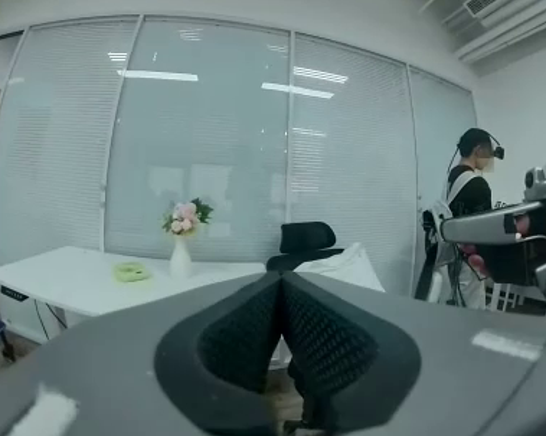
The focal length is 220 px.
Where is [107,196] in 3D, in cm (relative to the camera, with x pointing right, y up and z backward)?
(-94.2, 8.0, -108.5)

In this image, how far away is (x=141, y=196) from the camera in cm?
112.9

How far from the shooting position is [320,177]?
132.8 centimetres

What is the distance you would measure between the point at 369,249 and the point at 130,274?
4.597 feet

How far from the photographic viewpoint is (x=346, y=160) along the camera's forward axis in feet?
4.440

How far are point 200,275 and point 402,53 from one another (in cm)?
229.3

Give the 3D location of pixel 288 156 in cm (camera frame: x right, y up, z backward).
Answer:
(9.5, 37.3, -127.2)

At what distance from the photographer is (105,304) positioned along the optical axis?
65.1 centimetres

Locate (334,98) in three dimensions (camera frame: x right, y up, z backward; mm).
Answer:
(426, 805, -1291)

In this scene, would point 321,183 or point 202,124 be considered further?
point 321,183

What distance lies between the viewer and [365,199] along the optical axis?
141.1 centimetres

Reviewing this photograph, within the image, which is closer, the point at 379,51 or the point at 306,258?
the point at 306,258

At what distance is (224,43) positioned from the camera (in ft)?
3.605

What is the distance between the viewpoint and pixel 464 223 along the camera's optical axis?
0.551ft

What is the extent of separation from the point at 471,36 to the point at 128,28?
12.495 ft

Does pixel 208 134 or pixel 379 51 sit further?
pixel 379 51

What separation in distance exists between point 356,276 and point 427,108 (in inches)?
63.10

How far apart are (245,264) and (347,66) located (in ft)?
5.005

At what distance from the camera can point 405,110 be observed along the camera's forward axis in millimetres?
1423

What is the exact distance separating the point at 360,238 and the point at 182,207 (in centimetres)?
113.1

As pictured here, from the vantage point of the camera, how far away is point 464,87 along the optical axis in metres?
1.562
